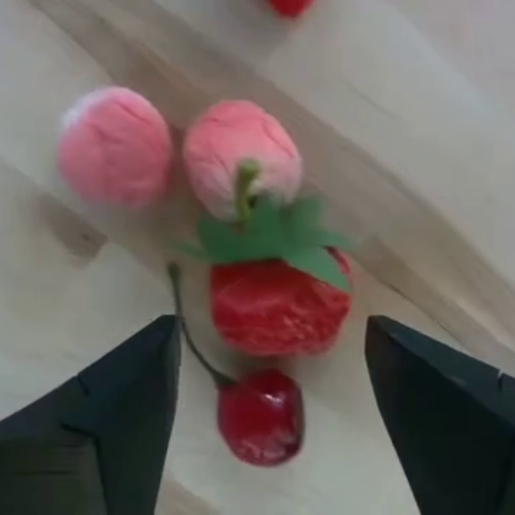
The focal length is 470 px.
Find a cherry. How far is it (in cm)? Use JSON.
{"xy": [261, 399], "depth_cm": 10.9}
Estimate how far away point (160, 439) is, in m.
0.086
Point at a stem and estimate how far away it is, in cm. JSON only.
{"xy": [248, 166], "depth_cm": 9.5}
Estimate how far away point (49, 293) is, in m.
0.124
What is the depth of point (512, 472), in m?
0.060
